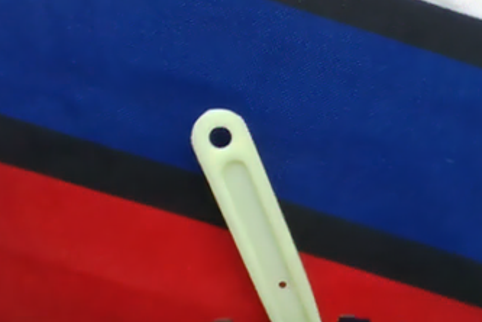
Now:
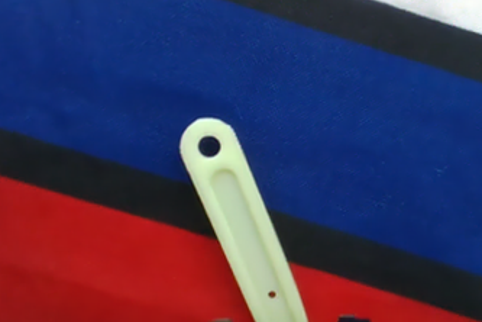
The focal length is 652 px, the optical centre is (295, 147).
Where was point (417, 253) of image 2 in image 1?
[427, 242]
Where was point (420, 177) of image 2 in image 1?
[430, 167]
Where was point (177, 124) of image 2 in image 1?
[187, 113]
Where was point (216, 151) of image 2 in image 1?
[227, 142]
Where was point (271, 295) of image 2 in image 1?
[282, 285]
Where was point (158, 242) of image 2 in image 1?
[169, 232]
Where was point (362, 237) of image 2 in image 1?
[372, 227]
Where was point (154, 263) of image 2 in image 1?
[165, 252]
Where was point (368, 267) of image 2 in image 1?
[378, 257]
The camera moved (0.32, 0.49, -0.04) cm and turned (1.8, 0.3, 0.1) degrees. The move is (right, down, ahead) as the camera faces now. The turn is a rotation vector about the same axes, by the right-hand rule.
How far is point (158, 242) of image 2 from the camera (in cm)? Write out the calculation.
In image 1: (169, 232)
Lens distortion: small
Without the rotation = (169, 232) rotated by (-1.8, -0.3, -0.1) degrees = (165, 253)
Shift in y = 253 - 242 = 11 px
Pixels from centre = 253 - 147 = 106 px
Depth = (focal length · move down - pixels from centre · move ahead) / shift = (652 · 0.49 - 106 · (-0.04)) / 11 = (319.48 - (-4.24)) / 11 = 323.72 / 11 = 29.4 cm
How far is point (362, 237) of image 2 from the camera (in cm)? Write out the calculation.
In image 1: (372, 227)
Lens distortion: small
Without the rotation = (372, 227) rotated by (-1.8, -0.3, -0.1) degrees = (369, 248)
Shift in y = 248 - 237 = 11 px
Pixels from centre = 248 - 147 = 101 px
Depth = (focal length · move down - pixels from centre · move ahead) / shift = (652 · 0.49 - 101 · (-0.04)) / 11 = (319.48 - (-4.04)) / 11 = 323.52 / 11 = 29.4 cm
